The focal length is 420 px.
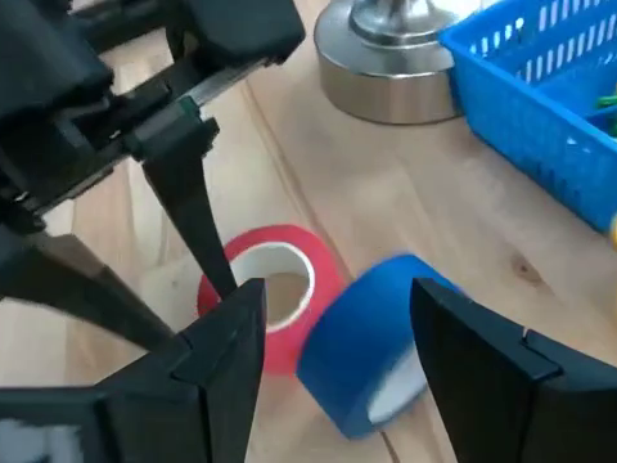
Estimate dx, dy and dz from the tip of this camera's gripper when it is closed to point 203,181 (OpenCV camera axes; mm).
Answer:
(-47, -36, 39)

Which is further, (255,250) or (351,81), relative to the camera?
(351,81)

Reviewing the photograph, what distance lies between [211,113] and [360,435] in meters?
0.236

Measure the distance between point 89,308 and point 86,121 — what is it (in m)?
0.061

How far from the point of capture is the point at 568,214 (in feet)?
0.619

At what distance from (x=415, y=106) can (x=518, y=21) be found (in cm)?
6.2

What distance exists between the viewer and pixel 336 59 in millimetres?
243

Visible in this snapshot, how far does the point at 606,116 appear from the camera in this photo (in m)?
0.191

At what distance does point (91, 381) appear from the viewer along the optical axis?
0.648 ft

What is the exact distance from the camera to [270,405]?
17.1 cm

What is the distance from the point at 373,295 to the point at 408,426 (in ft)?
0.211

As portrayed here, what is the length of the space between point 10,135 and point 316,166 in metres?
0.157

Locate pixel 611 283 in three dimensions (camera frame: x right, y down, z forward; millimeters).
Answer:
(122, 21, 167)

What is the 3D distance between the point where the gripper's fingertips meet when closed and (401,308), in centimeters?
2.0

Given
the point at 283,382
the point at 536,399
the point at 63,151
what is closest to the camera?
the point at 536,399

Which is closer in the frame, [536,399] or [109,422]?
[109,422]

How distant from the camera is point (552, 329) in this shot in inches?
6.40

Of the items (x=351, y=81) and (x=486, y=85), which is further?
(x=351, y=81)

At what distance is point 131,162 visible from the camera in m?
0.288

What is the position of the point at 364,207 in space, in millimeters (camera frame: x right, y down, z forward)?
(29, -12, 218)

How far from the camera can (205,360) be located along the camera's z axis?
65 mm

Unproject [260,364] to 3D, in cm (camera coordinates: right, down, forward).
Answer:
(-1.1, 3.0, 9.6)

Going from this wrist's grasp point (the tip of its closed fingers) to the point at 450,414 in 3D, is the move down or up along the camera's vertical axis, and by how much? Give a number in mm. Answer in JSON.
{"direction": "down", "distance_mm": 22}

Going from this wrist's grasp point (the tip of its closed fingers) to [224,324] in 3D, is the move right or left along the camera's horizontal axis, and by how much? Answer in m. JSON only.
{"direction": "left", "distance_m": 0.026}

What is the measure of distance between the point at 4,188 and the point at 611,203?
0.212 meters

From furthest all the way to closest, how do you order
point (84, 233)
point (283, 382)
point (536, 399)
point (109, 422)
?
point (84, 233)
point (283, 382)
point (536, 399)
point (109, 422)

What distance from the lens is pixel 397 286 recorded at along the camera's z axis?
0.409 ft
